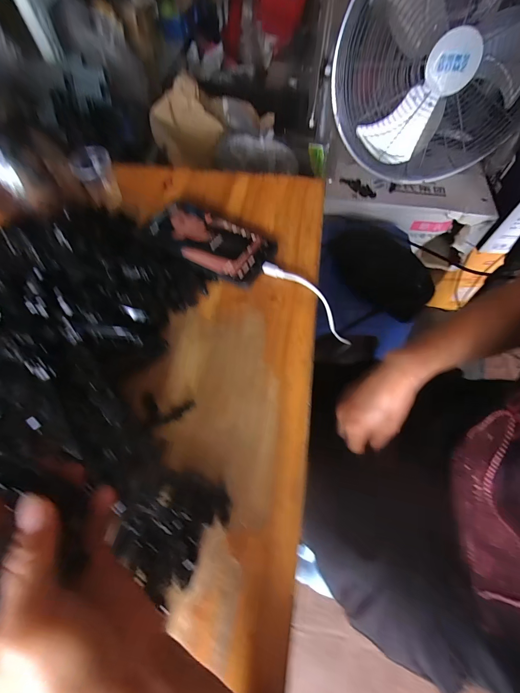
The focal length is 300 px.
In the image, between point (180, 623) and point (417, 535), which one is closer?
point (180, 623)

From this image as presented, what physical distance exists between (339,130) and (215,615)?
97.0cm

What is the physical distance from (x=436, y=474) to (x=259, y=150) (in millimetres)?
785

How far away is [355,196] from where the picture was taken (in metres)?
0.76

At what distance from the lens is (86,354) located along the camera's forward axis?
0.927 feet

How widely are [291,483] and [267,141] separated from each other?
2.583ft

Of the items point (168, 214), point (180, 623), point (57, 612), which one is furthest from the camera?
point (168, 214)

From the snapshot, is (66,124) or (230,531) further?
(66,124)

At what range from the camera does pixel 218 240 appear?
1.194 ft

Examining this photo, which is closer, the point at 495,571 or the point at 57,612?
the point at 57,612

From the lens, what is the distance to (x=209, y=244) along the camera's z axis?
359 mm

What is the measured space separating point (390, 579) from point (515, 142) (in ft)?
3.12

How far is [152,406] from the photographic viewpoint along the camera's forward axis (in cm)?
28.1

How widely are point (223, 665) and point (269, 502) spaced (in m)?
0.10

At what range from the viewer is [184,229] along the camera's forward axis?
1.215 ft

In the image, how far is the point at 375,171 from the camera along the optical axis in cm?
78.4

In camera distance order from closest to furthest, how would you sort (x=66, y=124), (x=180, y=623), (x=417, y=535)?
(x=180, y=623) < (x=417, y=535) < (x=66, y=124)

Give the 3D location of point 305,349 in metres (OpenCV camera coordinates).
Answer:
(0.047, 0.003, 0.303)

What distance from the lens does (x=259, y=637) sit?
202 millimetres

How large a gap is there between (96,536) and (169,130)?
3.234 feet

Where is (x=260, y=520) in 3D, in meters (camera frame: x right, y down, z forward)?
(0.001, 0.138, 0.233)

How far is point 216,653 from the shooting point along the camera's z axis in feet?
0.65

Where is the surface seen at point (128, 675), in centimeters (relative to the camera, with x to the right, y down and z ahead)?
(-6.0, 15.1, 13.6)
